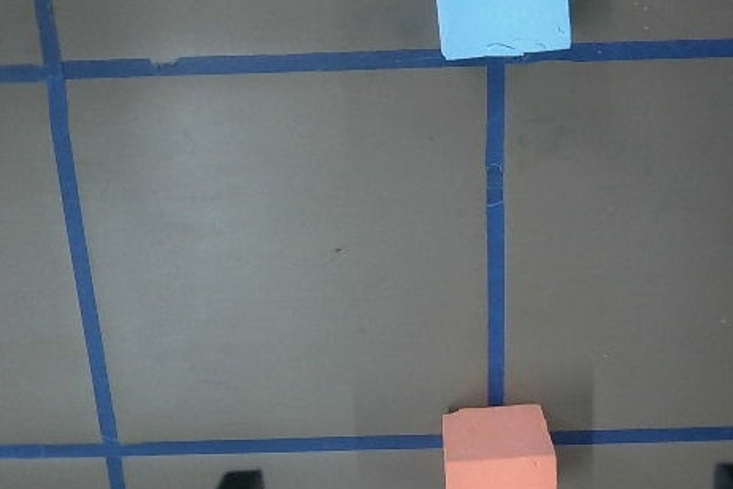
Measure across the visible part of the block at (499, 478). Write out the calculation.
Actual size ~ 6.0 cm
Endpoints: (446, 481), (556, 475)
Size in pixels = sqrt((556 - 446)**2 + (481 - 475)**2) = 110 px
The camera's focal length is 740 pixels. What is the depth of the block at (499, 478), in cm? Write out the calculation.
Distance = focal length * actual size / size in pixels = 740 * 6.0 / 110 = 40.4 cm
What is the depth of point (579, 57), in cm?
40.5
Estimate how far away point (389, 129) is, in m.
0.415
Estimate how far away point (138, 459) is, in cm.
47.2
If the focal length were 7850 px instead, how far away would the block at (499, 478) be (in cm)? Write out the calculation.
Distance = focal length * actual size / size in pixels = 7850 * 6.0 / 110 = 428.2 cm
